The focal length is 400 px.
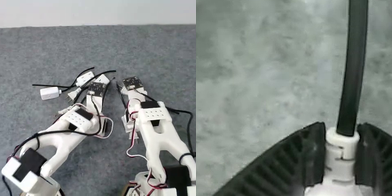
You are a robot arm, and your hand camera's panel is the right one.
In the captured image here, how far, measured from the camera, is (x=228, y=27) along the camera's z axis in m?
0.13

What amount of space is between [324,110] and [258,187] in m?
0.04

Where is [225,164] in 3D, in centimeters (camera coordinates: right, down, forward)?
(-2.4, 2.3, 15.1)

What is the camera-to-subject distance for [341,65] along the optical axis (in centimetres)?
13.1

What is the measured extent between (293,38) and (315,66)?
0.039ft

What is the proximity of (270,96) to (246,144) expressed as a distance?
0.066ft

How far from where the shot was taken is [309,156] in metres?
0.11

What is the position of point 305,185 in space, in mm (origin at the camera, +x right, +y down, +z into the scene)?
(3, 24, 112)

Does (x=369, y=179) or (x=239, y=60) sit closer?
(x=369, y=179)

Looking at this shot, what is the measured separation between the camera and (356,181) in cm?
12.4

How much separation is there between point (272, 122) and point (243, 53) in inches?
1.02

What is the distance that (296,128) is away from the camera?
0.14 m

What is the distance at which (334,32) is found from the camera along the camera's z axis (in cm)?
12.8

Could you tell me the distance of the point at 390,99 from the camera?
13.3 cm

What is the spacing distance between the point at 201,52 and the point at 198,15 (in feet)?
0.04

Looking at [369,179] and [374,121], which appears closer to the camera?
[369,179]

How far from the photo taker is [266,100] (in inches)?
5.51

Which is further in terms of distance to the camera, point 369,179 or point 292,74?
point 292,74

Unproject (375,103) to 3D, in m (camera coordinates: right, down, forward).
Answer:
(0.027, 0.002, 0.135)

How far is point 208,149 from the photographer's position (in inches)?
5.90
